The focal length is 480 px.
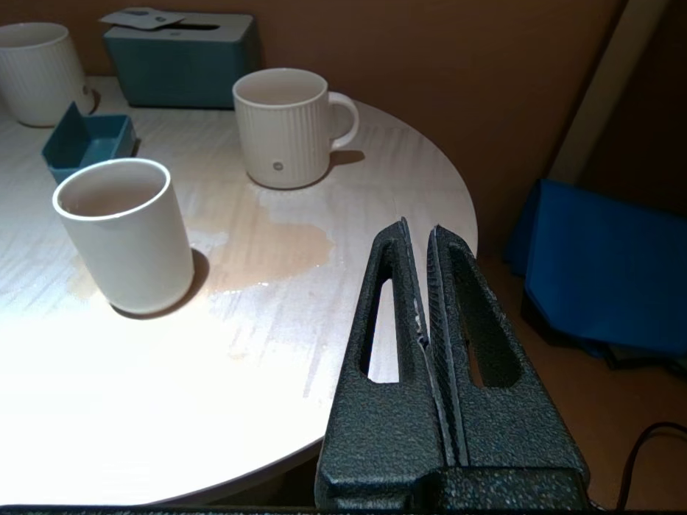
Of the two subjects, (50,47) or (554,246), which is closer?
(50,47)

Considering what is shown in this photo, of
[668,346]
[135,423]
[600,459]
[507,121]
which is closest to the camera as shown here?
[135,423]

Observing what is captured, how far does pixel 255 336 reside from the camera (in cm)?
37.0

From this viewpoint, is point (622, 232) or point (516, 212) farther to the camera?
point (516, 212)

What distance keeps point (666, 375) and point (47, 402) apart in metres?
0.755

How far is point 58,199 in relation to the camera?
33.5 cm

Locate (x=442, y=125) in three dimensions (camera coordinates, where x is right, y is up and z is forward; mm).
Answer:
(169, 225, 790)

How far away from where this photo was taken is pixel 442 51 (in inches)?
27.66

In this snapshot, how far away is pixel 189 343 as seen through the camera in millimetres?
367

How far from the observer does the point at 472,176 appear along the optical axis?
0.862 metres

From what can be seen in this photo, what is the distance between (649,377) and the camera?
2.160 ft

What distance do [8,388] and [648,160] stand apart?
85.6 centimetres

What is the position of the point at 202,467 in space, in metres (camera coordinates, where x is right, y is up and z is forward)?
(-0.086, -0.128, 0.296)

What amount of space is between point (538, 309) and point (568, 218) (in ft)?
0.525

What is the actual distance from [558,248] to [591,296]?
8.7cm

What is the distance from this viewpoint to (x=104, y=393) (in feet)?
1.106

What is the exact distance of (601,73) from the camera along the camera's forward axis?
2.230ft

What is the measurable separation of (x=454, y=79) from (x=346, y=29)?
0.183m

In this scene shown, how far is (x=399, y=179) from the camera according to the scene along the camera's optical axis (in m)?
0.531

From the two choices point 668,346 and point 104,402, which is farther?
point 668,346

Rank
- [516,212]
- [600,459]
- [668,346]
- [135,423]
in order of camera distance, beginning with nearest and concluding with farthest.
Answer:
1. [135,423]
2. [600,459]
3. [668,346]
4. [516,212]

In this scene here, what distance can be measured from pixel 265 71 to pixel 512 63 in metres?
0.406

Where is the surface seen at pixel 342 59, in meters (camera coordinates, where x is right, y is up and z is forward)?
(-0.001, 0.303, 0.724)
